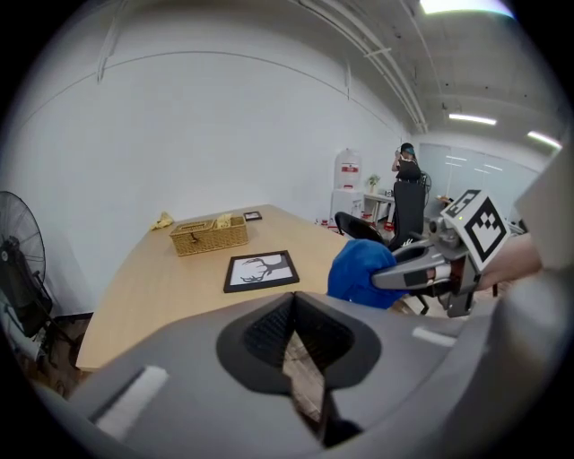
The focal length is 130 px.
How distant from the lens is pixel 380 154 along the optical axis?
82.11 inches

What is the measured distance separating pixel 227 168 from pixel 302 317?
111.2cm

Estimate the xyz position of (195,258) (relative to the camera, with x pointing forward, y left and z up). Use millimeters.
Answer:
(443, 347, -113)

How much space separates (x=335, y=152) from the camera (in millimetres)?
1478

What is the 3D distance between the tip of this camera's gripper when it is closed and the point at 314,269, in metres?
0.301

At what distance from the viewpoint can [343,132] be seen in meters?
1.443

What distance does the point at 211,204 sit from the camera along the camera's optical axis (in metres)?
0.964

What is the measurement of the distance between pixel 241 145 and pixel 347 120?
146.3cm

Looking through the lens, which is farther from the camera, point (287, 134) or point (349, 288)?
point (287, 134)

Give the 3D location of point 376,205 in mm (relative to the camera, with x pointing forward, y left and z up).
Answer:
(2399, -1741, 457)

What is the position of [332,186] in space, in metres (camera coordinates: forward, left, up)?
(1.616, -0.548, 0.527)

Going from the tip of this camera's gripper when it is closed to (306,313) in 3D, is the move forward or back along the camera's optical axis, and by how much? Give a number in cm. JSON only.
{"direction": "back", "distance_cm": 2.1}

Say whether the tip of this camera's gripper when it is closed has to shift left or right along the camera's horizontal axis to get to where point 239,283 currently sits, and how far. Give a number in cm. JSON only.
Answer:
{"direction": "left", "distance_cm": 13.9}

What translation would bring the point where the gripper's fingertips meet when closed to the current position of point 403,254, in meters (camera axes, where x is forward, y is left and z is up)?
(0.068, -0.176, 0.012)

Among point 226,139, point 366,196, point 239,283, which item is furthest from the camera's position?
point 366,196

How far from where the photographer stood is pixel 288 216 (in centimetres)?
88.5

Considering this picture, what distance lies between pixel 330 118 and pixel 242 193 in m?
1.329

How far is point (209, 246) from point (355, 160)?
1.629m

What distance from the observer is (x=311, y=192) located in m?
1.467

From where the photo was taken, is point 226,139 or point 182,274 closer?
point 182,274

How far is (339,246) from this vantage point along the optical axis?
1.669 ft

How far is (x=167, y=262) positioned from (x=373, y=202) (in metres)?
2.975

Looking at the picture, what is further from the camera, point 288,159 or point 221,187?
point 288,159

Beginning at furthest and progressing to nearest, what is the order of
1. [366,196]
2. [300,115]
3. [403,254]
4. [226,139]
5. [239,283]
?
[366,196], [300,115], [226,139], [239,283], [403,254]

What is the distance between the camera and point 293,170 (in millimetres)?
1262

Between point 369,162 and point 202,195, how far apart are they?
7.840ft

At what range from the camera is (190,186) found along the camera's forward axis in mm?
840
